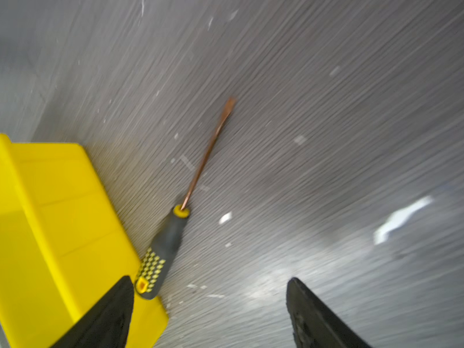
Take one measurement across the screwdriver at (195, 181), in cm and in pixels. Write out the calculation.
Real size ≈ 19.5 cm
Opposite edges: (140, 296), (235, 100)
Size in pixels = √((235 - 140)² + (296 - 100)²) = 218 px
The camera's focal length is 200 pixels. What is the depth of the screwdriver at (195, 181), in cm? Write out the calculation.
Depth = focal length · real size / size in pixels = 200 · 19.5 / 218 = 17.9 cm
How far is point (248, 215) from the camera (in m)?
0.156
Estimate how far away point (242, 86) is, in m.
0.142
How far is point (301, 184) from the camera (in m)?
0.135
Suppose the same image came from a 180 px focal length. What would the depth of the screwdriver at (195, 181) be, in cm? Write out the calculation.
Depth = focal length · real size / size in pixels = 180 · 19.5 / 218 = 16.1 cm
